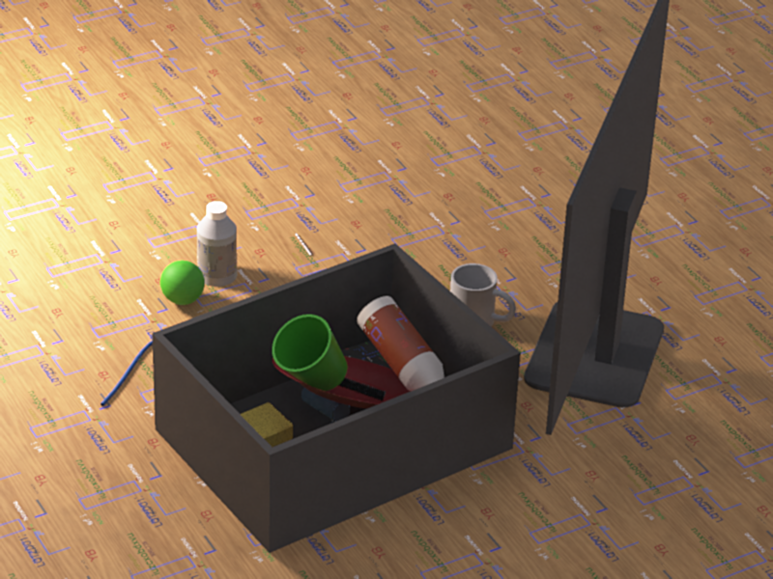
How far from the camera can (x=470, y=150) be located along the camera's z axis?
4032 mm

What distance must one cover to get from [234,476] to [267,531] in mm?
89

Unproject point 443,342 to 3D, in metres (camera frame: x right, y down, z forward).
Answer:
(0.081, 0.074, 3.472)

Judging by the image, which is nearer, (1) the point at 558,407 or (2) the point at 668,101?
(1) the point at 558,407

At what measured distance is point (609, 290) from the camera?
3.50m

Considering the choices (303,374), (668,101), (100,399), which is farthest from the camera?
(668,101)

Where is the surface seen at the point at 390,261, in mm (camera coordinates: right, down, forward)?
(6, -41, 3519)

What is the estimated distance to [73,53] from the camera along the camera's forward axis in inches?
166.75

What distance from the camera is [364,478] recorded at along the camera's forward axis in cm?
327.2

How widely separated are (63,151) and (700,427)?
1.17m

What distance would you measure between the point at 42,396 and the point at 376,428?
538mm

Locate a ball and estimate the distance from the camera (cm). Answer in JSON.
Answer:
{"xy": [182, 282], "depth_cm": 362.4}

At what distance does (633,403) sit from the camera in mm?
3505

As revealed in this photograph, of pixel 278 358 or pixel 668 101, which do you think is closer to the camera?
pixel 278 358

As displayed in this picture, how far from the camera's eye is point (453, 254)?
3.79 metres

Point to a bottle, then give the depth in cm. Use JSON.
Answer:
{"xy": [400, 344], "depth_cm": 336.9}

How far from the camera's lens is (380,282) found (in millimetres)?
3529

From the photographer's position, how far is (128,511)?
329.5cm

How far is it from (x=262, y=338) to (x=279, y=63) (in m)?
0.91
